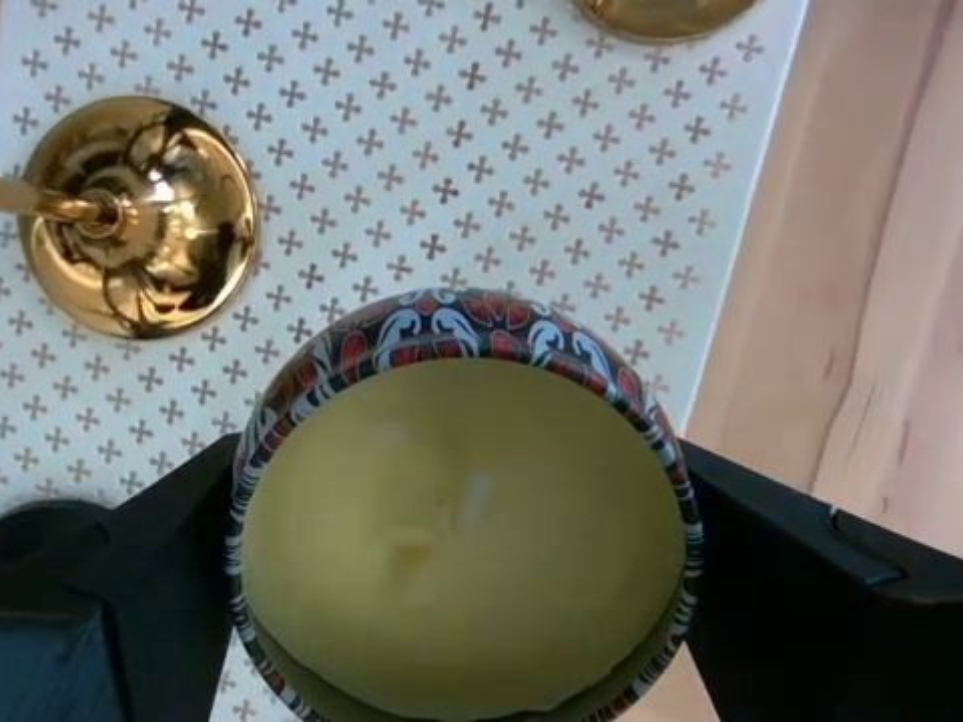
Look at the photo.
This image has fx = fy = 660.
Q: What is the lateral distance, with direction, from the gripper tips to the round patterned candle tin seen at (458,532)?
A: left 0.2 cm
